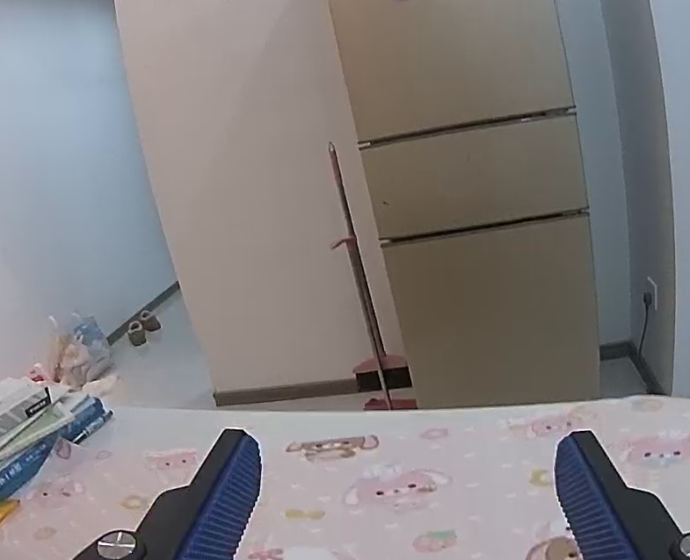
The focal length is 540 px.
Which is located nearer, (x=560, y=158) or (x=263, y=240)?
(x=560, y=158)

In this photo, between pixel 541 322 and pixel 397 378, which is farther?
pixel 397 378

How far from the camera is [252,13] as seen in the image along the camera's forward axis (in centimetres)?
167.9

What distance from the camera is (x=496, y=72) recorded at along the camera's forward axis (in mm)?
1138

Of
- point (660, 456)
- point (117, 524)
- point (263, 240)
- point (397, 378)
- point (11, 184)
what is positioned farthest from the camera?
point (11, 184)

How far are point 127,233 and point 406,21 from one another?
2.973 m

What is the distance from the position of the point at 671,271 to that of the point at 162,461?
4.396 feet

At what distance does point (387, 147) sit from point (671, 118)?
729 mm

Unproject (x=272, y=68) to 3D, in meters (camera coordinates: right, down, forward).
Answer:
(-0.260, -0.714, 1.729)

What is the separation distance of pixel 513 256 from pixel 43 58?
3.137 m

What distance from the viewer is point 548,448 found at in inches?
17.79

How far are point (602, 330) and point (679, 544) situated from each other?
1962 mm

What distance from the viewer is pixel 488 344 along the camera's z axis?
1360 millimetres

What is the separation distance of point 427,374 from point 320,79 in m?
1.008

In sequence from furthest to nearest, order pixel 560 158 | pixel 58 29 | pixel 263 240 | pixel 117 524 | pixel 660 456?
pixel 58 29, pixel 263 240, pixel 560 158, pixel 117 524, pixel 660 456

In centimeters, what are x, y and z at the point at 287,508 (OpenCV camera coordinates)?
(-5.6, 20.7, 45.9)

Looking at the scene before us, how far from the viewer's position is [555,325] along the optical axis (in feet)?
4.283

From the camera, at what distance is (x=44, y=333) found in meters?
2.705

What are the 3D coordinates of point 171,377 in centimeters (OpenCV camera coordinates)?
(-88.4, 48.6, 261.2)

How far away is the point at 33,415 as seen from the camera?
0.637 metres

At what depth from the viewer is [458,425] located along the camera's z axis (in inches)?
20.64

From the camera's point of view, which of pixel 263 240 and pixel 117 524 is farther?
pixel 263 240

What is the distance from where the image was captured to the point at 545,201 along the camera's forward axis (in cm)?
121.2
